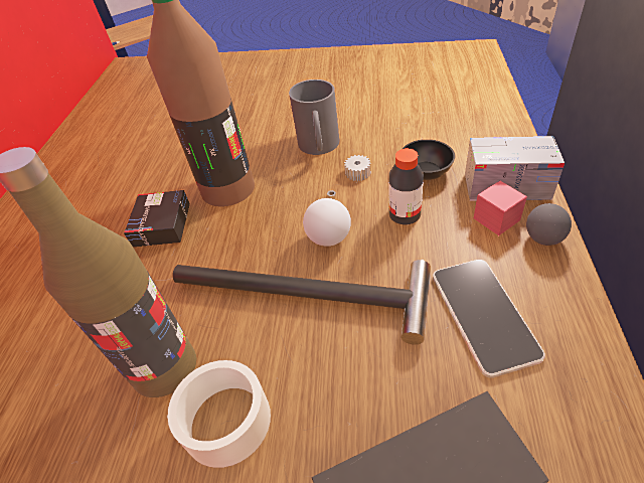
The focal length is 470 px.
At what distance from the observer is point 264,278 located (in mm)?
606

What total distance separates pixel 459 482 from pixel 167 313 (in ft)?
1.058

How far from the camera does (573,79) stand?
1068mm

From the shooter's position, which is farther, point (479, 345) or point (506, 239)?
point (506, 239)

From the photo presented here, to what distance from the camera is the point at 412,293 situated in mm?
563

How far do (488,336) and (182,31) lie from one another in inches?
20.25

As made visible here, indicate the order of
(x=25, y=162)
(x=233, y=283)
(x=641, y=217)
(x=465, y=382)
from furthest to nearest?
1. (x=641, y=217)
2. (x=233, y=283)
3. (x=465, y=382)
4. (x=25, y=162)

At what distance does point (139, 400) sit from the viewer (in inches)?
21.11

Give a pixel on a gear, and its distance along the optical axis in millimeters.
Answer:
(357,168), 748 millimeters

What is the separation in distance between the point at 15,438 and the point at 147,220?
30.7cm

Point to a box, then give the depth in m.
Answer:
(514, 165), 0.643 m

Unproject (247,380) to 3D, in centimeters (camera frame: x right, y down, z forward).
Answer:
(-7.9, 14.7, 49.8)

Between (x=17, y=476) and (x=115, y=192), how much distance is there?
44.7 cm

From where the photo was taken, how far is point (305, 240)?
679 mm

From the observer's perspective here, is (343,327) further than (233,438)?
Yes

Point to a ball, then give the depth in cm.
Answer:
(326, 221), 61.9 cm

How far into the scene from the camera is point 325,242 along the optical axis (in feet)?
2.080

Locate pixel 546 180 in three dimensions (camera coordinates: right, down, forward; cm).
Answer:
(32.7, -8.9, 65.6)

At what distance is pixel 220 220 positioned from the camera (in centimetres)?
72.8

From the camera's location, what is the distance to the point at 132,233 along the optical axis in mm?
688
